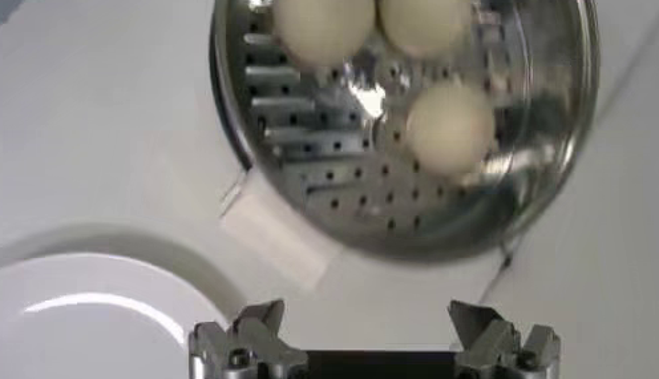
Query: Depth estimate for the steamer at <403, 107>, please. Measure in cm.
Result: About 37.1 cm
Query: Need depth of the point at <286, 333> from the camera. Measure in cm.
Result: About 49.5 cm
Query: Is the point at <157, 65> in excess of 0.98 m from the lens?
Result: No
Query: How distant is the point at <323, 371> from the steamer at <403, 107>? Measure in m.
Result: About 0.266 m
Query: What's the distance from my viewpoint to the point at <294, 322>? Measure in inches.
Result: About 19.6 in
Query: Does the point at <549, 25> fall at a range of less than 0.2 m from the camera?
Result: No
